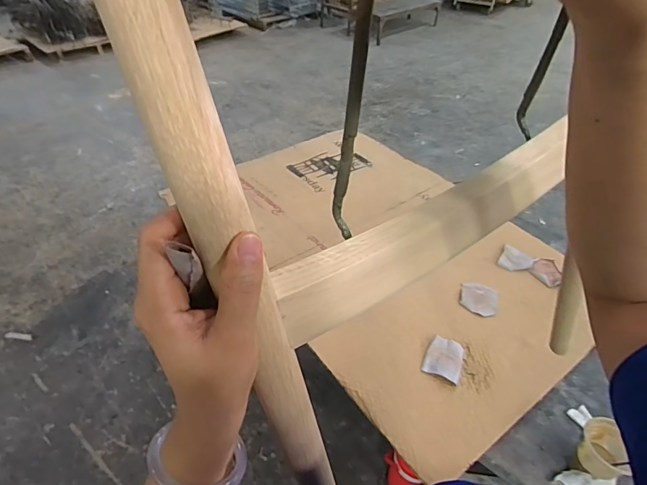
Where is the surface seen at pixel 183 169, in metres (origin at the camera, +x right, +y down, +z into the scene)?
(-0.068, -0.036, 0.204)

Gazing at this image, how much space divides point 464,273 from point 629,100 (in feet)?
3.898

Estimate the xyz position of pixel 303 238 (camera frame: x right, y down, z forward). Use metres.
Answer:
(-0.071, -0.014, 1.482)

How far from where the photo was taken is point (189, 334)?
242 mm

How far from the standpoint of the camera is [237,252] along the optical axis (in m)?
0.228

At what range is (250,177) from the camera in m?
1.767

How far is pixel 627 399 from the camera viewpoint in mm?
282

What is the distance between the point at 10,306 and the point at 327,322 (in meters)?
2.221

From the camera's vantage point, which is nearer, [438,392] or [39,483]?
[438,392]

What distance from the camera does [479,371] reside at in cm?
108.4

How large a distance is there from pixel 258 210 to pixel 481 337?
904 mm

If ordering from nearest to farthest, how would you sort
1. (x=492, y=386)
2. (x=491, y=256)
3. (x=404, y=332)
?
1. (x=492, y=386)
2. (x=404, y=332)
3. (x=491, y=256)

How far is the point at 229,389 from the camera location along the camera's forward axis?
0.250m

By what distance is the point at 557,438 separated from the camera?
96.0cm

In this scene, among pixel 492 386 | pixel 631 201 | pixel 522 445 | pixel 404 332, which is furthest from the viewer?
pixel 404 332

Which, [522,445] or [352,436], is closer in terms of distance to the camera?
[522,445]

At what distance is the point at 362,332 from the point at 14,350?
156.0 cm

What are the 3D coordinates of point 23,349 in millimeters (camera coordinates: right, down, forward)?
(-1271, 452, 1765)

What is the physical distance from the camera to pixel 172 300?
9.48 inches

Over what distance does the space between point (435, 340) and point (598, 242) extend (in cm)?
89.6

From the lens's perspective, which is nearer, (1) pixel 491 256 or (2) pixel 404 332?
(2) pixel 404 332

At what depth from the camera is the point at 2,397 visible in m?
1.644

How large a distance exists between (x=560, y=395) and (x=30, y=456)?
5.538 ft
